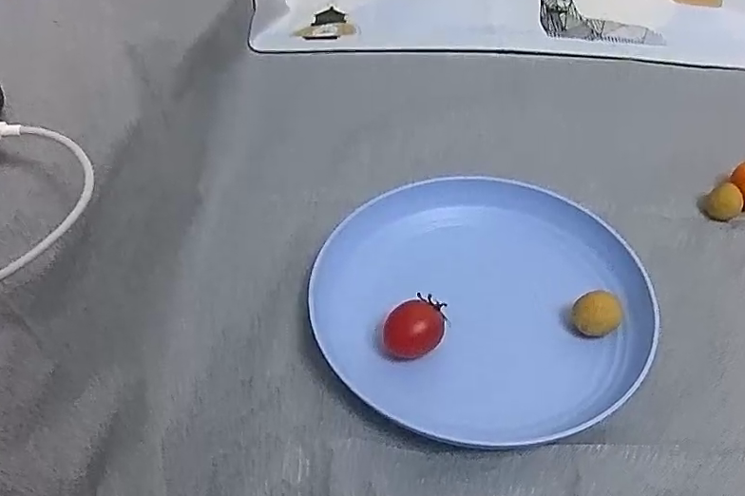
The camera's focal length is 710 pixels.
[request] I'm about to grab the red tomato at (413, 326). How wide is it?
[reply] roughly 3.2 centimetres
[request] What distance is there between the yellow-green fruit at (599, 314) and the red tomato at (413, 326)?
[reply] Looks like 10.4 centimetres.
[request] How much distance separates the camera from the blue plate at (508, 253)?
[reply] The camera is 42.6 centimetres from the blue plate at (508, 253).
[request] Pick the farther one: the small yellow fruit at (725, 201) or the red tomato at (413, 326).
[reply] The small yellow fruit is the farther one.
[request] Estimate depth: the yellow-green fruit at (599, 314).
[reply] The yellow-green fruit at (599, 314) sits about 38.0 centimetres away.
